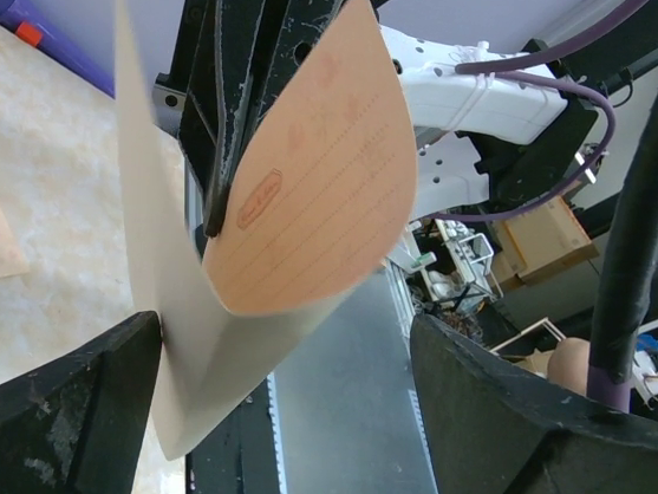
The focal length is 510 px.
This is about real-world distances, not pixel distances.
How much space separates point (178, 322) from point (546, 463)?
9.3 cm

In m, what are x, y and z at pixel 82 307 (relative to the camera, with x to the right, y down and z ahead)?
(-0.232, 0.057, 0.458)

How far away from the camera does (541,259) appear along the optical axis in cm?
410.3

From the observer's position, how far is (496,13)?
74.2 centimetres

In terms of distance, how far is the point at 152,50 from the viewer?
692 millimetres

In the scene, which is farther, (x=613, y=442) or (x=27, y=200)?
(x=27, y=200)

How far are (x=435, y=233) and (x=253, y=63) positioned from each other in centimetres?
312.5

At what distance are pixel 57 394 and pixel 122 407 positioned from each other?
3.2 centimetres

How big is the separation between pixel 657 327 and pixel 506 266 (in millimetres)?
1130

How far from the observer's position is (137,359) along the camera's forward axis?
0.122 m

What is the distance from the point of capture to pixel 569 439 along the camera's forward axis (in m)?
0.067

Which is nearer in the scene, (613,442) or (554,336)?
(613,442)

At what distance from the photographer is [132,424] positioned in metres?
0.117

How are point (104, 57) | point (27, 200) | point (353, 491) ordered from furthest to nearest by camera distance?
point (104, 57) → point (353, 491) → point (27, 200)

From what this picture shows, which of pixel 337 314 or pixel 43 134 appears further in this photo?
pixel 337 314

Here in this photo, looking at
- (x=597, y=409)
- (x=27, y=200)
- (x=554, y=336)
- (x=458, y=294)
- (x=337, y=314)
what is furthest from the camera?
(x=554, y=336)

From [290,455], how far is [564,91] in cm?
45.6

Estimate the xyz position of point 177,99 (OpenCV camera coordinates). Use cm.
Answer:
(-7.5, -7.2, 24.7)

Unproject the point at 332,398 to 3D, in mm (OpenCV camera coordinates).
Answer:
(3, 208, 698)

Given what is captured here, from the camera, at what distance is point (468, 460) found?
10.2 centimetres

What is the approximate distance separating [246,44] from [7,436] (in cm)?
17.3

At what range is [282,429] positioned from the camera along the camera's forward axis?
58.6 centimetres

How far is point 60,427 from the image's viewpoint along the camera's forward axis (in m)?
0.080
